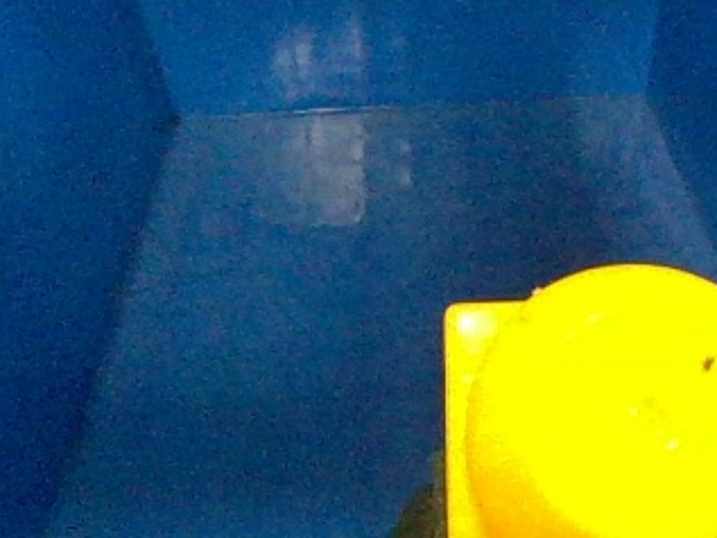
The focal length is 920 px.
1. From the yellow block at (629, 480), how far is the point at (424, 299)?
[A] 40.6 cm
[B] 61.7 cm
[A] 40.6 cm
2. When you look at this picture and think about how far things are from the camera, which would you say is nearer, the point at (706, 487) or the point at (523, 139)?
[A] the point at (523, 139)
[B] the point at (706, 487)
[B] the point at (706, 487)
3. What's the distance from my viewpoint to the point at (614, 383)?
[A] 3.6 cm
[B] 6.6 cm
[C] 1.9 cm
[B] 6.6 cm
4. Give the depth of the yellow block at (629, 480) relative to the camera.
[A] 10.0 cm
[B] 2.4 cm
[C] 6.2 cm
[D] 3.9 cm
[C] 6.2 cm
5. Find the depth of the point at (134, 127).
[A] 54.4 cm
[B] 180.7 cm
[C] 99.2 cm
[A] 54.4 cm
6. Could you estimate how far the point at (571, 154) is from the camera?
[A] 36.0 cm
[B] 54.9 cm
[B] 54.9 cm
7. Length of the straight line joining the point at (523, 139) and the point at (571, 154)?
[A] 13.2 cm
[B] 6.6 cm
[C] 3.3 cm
[C] 3.3 cm
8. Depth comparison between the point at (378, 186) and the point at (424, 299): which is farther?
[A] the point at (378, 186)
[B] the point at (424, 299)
[A] the point at (378, 186)
